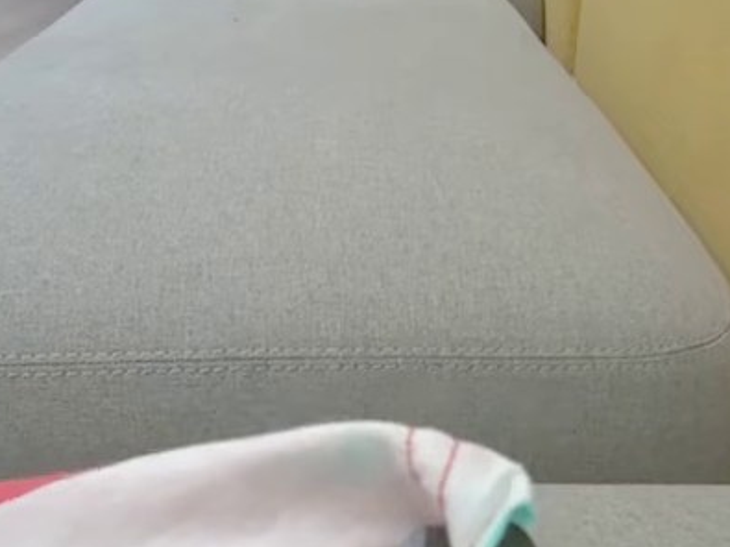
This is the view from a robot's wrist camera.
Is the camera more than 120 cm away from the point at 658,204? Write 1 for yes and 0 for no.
0

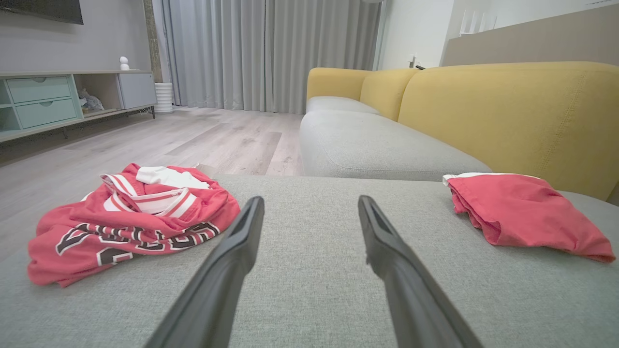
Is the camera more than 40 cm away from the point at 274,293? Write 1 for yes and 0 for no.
0

